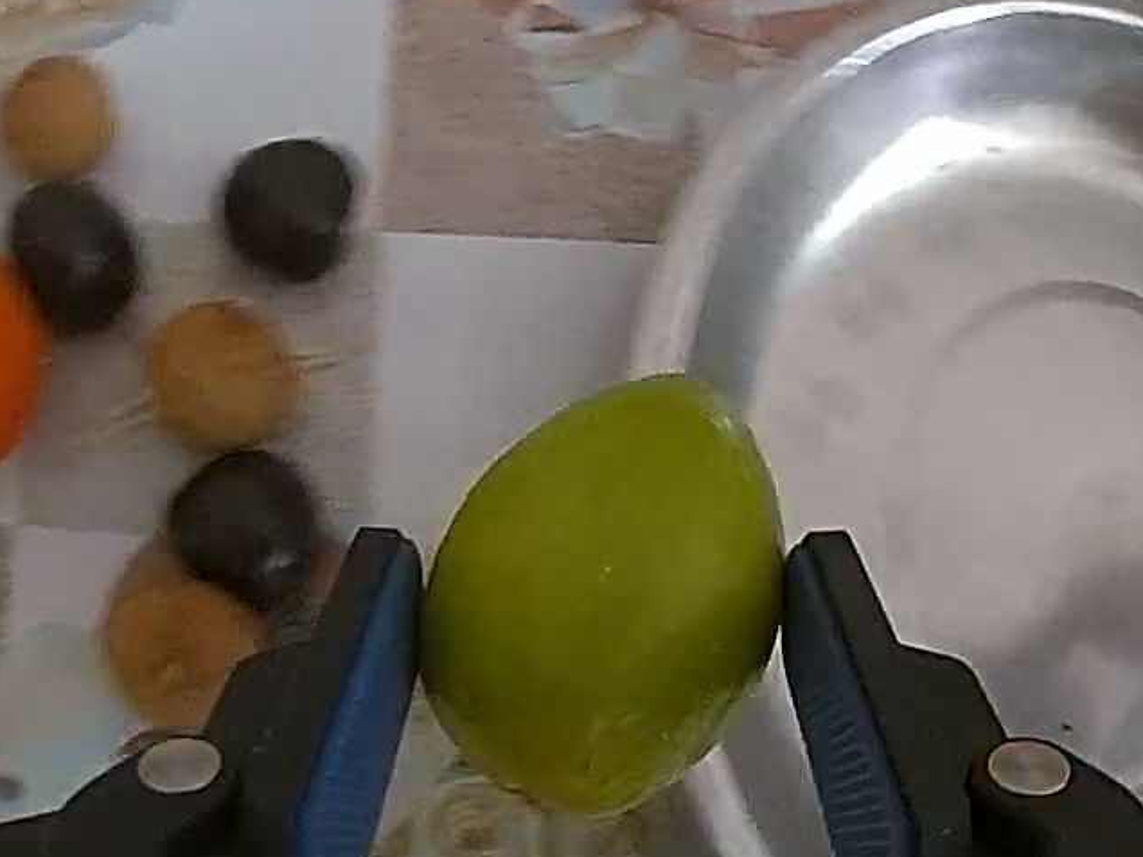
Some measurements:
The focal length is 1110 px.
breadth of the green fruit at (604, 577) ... 1.5 inches
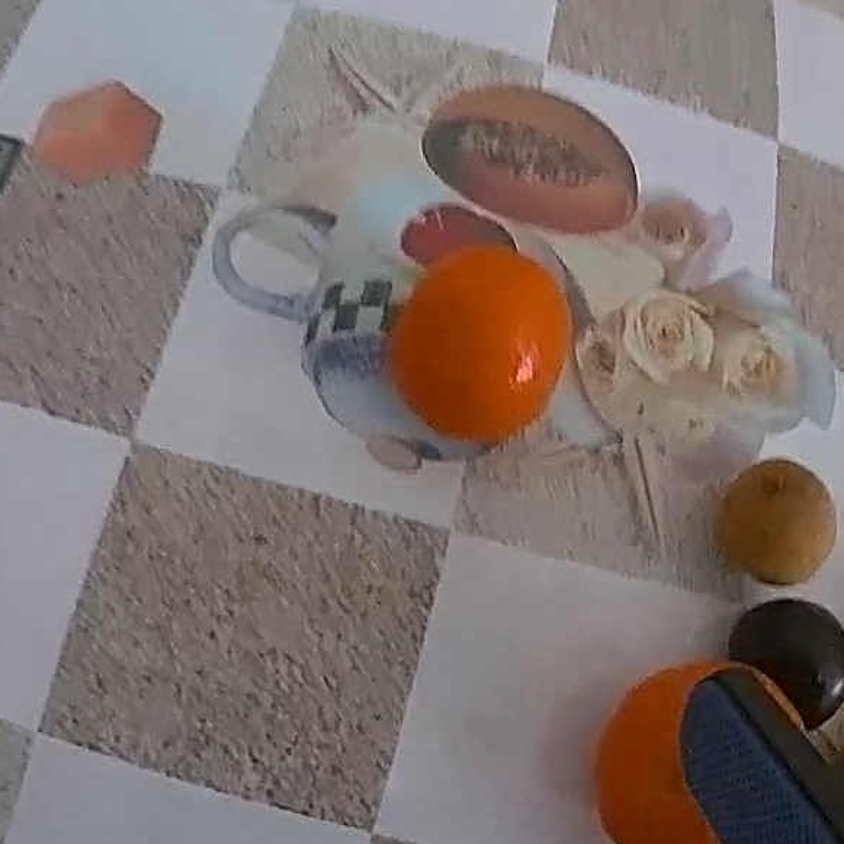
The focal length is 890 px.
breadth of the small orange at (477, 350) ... 1.3 inches
